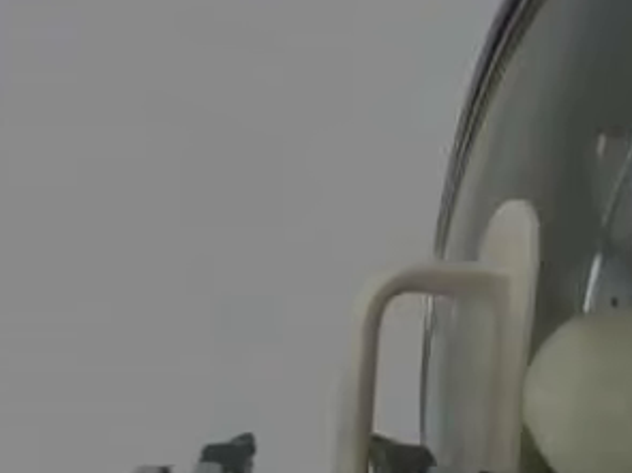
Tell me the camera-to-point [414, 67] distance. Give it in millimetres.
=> 500
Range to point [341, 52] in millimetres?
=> 496
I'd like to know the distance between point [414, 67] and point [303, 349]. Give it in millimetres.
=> 213
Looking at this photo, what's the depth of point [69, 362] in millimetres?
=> 493
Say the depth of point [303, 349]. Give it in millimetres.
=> 506
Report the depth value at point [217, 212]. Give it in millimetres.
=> 501
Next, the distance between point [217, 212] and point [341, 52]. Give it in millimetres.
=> 141
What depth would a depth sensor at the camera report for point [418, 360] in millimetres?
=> 519
